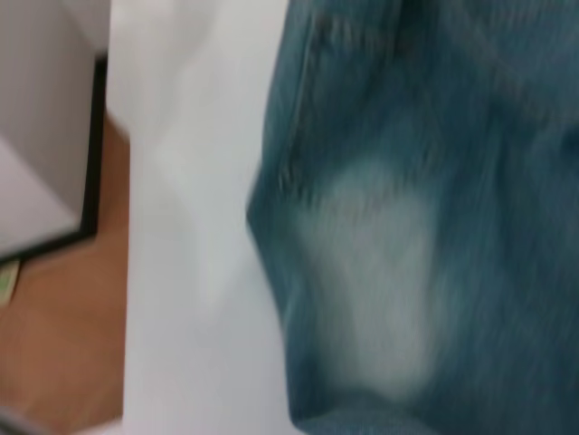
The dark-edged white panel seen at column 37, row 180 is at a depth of 134.8 centimeters.
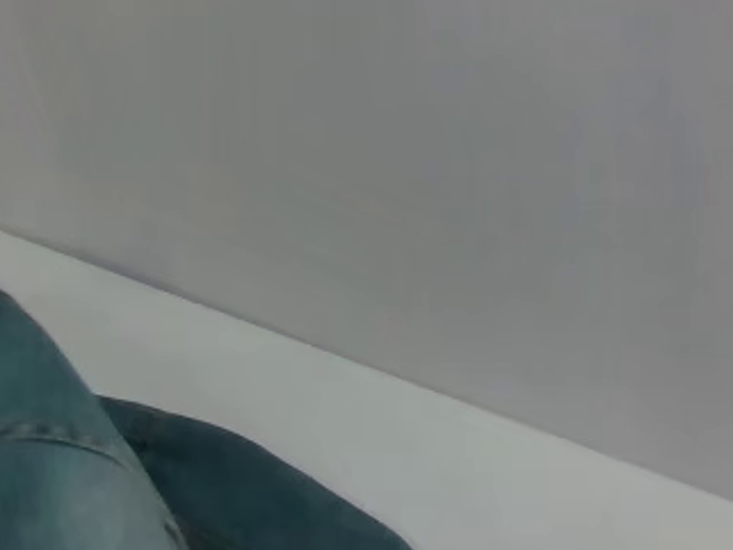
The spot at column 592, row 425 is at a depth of 59.4 centimeters.
